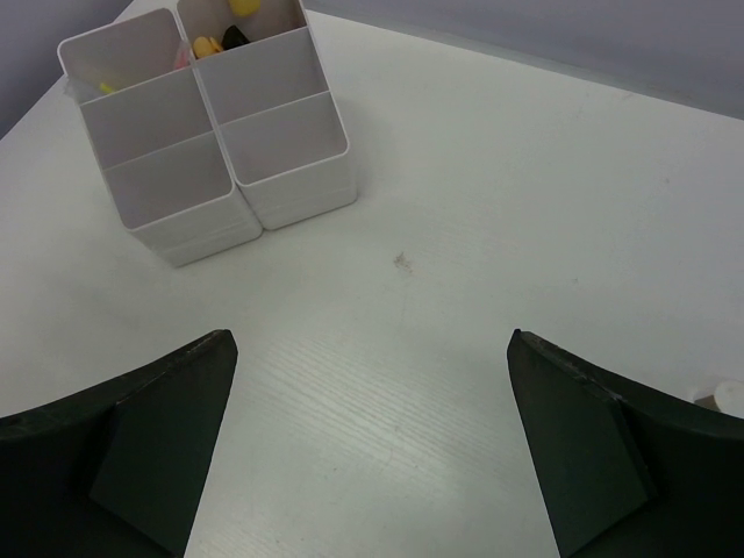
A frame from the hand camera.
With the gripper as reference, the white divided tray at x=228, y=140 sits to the left.
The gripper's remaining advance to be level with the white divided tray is 23.7 cm.
